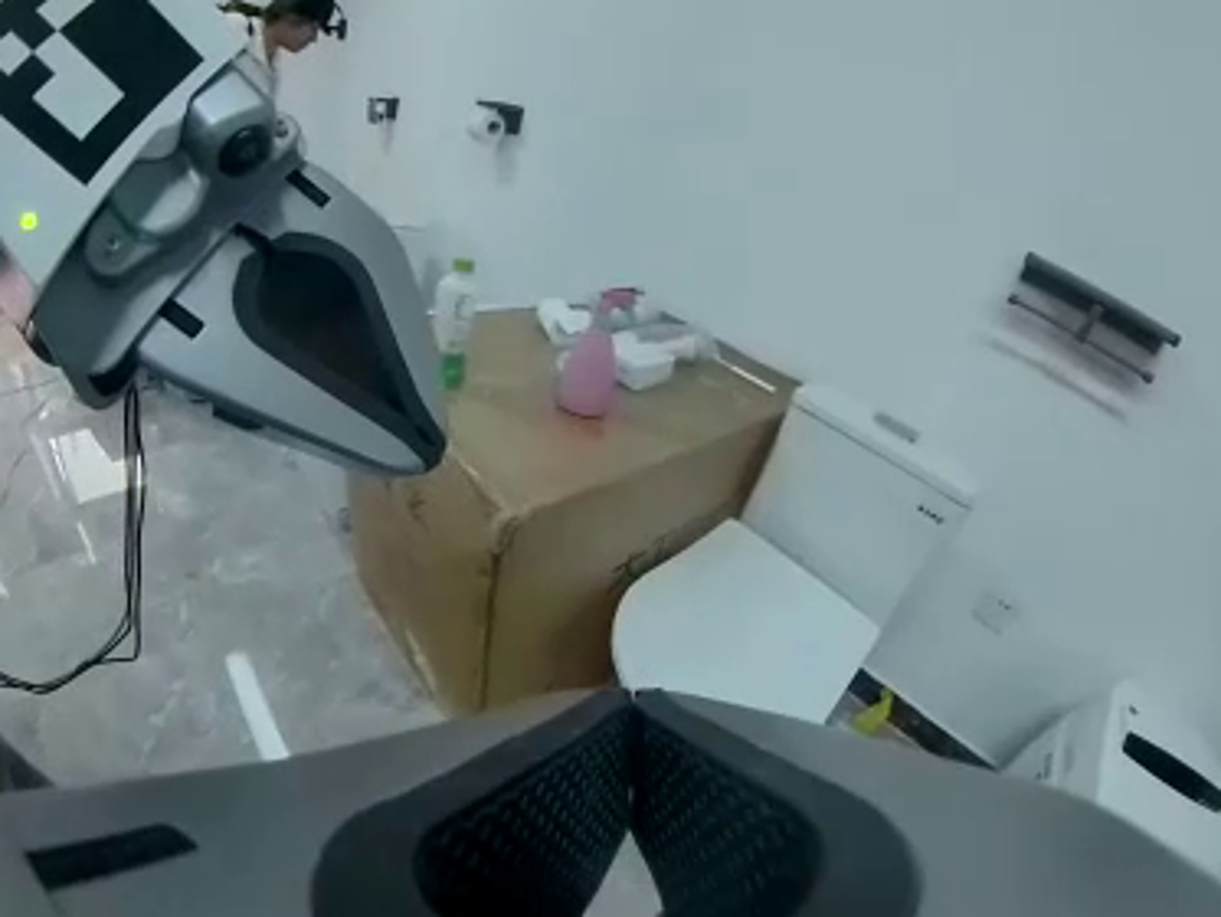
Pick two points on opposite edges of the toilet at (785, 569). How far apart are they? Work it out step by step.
True size ≈ 36.4 cm
Opposite edges: (721, 525), (880, 634)
Size in the image = √((880 - 721)² + (634 - 525)²) = 193 px
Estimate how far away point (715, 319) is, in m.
1.232
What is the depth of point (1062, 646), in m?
0.821
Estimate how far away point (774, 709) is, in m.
0.659
